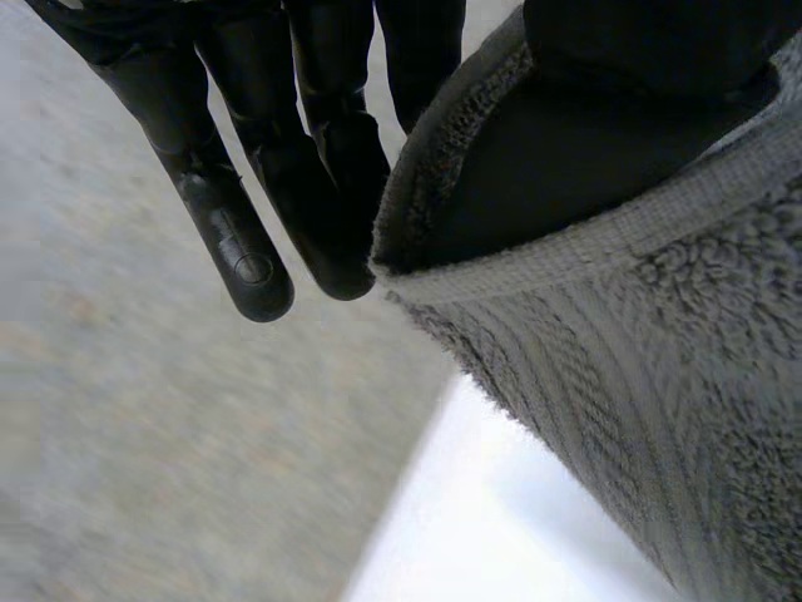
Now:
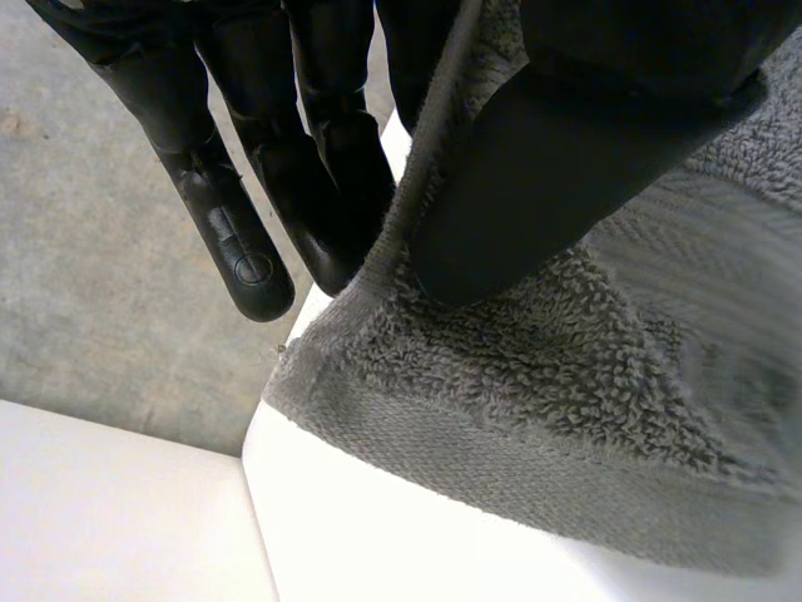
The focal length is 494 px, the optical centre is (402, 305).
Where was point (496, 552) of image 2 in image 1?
out of view
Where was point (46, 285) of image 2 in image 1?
[85, 492]
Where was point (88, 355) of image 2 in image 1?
[118, 582]
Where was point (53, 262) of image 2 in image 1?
[97, 465]
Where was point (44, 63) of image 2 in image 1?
[126, 242]
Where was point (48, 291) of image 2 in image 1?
[85, 500]
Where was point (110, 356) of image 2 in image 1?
[145, 583]
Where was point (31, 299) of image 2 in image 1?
[64, 510]
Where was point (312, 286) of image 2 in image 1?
[399, 493]
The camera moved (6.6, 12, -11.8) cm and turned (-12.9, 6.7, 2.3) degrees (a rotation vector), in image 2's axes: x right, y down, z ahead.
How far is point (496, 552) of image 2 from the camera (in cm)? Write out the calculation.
Same point in image 1: out of view, so can't triangulate
Depth ≈ 26.7 cm
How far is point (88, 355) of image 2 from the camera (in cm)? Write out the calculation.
Same point in image 1: (118, 582)
Lens distortion: small
With the camera's turn undone = (118, 582) rotated by (12.9, -6.7, -2.3) degrees = (78, 476)
Shift in y = 476 - 355 = 121 px
Pixels from centre = 476 - 305 = 171 px
Depth = (focal length * move down - pixels from centre * move ahead) / shift = (494 * 12 - 171 * (-11.8)) / 121 = (5928 - (-2017.8)) / 121 = 7945.8 / 121 = 65.7 cm
